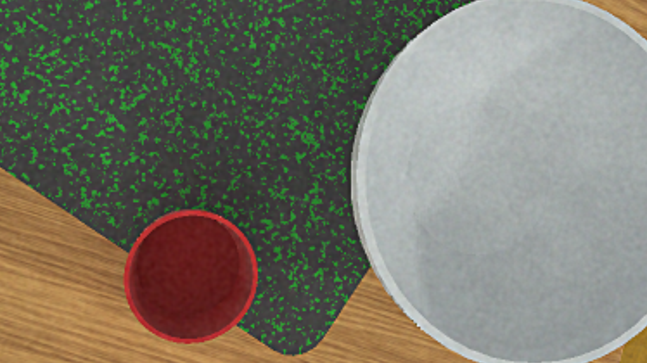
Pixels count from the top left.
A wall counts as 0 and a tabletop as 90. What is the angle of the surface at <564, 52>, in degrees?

30

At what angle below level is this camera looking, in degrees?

78

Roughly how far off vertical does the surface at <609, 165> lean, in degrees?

39

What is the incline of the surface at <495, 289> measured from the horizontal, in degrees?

44

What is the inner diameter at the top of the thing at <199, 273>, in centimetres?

4.6

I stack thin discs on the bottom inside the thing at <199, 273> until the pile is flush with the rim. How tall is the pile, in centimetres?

3.9

